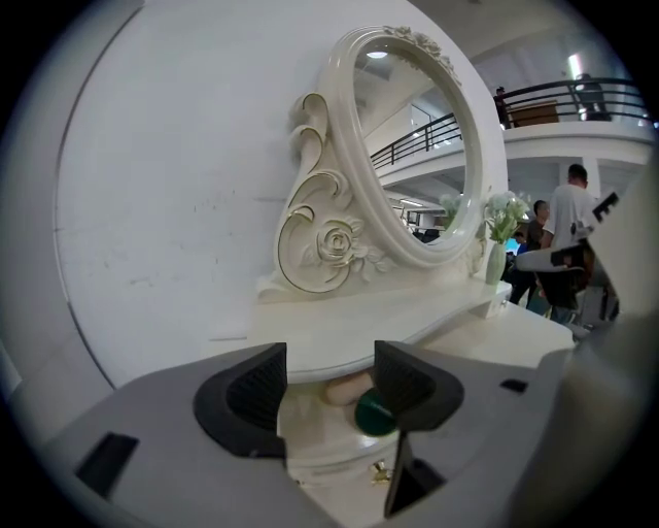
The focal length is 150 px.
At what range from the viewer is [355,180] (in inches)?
8.34

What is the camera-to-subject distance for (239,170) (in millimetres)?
207

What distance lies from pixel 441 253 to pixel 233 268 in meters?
0.427

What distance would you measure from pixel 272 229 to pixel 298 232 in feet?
0.211

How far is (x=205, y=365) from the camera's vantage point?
0.050 meters

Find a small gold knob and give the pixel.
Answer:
(384, 471)

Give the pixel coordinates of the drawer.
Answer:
[340,454]

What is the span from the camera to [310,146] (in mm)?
186

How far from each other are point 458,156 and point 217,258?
3.863 metres

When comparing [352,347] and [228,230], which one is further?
[228,230]

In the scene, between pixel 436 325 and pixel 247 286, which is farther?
pixel 247 286

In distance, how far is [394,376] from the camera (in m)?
0.067

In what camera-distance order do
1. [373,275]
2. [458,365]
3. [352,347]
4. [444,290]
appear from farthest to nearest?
[444,290]
[373,275]
[352,347]
[458,365]

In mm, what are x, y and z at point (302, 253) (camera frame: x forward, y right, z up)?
(217, -42, 16)

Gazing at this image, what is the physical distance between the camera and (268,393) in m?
0.063

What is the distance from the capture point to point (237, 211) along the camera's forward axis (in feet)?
0.727

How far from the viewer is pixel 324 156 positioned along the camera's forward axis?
19.6 cm

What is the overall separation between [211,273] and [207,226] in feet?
0.259

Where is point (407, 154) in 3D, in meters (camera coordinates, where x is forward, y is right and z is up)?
(3.635, 2.165, 3.161)
